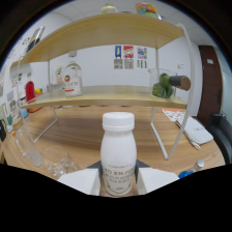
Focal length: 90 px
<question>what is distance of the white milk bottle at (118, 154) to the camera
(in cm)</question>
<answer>approximately 8.6 cm</answer>
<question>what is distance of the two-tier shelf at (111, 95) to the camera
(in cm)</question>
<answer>approximately 16.2 cm</answer>
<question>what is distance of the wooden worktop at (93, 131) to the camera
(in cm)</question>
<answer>approximately 33.0 cm</answer>
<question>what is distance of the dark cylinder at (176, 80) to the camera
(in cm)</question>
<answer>approximately 9.8 cm</answer>
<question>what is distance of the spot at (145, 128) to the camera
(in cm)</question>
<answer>approximately 34.7 cm</answer>
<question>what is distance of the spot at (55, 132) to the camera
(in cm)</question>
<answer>approximately 31.2 cm</answer>
